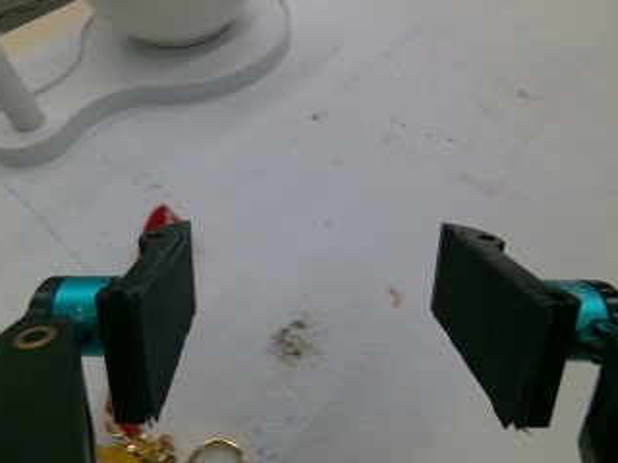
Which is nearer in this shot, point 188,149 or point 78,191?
point 78,191

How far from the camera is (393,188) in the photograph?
250mm

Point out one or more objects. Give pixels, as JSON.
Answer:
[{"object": "red tag", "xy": [159, 217]}]

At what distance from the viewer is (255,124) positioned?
0.28 meters

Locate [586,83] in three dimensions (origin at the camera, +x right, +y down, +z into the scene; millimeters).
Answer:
(194, -104, 310)

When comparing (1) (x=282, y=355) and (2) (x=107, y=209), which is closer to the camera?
(1) (x=282, y=355)

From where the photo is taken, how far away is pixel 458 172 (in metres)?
0.26

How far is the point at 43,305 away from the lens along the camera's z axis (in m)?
0.07

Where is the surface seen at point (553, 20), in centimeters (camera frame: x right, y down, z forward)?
(20.0, -17.4, 36.0)

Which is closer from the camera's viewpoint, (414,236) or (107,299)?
(107,299)

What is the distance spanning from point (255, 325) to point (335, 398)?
49mm

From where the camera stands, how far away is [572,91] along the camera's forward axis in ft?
1.00

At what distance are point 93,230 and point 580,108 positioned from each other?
320mm

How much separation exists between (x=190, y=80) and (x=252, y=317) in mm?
180

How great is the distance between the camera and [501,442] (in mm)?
173

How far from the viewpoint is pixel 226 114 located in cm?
28.5

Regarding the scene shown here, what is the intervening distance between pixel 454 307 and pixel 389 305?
10.8cm

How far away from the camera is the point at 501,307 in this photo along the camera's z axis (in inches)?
3.29
